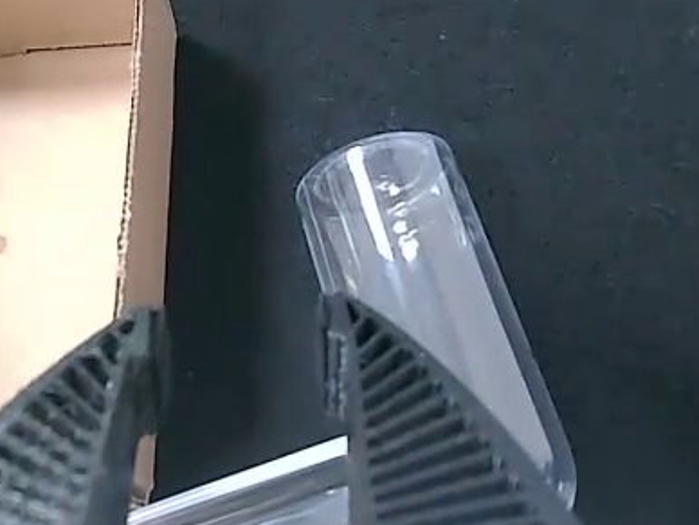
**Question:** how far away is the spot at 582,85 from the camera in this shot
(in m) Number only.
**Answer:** 0.248

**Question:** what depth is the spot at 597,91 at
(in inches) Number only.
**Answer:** 9.7

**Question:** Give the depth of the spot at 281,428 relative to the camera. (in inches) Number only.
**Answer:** 8.3

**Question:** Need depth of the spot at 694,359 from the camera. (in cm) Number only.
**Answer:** 21.5

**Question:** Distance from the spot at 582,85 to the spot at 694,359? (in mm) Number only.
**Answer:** 84

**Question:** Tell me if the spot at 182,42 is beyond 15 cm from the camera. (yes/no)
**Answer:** Yes

